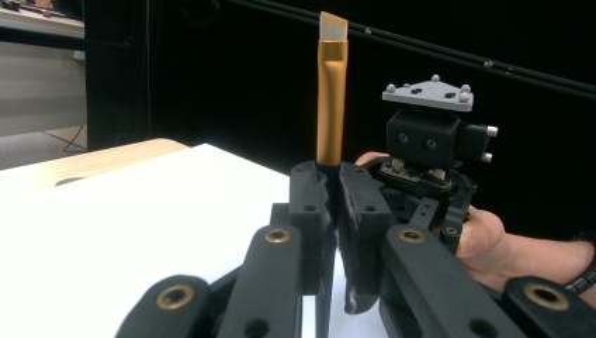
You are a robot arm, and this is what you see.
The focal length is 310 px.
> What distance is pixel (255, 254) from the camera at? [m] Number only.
0.063
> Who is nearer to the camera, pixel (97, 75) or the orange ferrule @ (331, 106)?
orange ferrule @ (331, 106)
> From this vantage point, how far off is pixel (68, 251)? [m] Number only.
0.270
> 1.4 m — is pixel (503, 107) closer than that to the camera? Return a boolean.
True
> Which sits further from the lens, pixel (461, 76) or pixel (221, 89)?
pixel (221, 89)
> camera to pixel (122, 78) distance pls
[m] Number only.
1.257
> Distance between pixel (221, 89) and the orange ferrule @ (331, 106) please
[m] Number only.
1.361
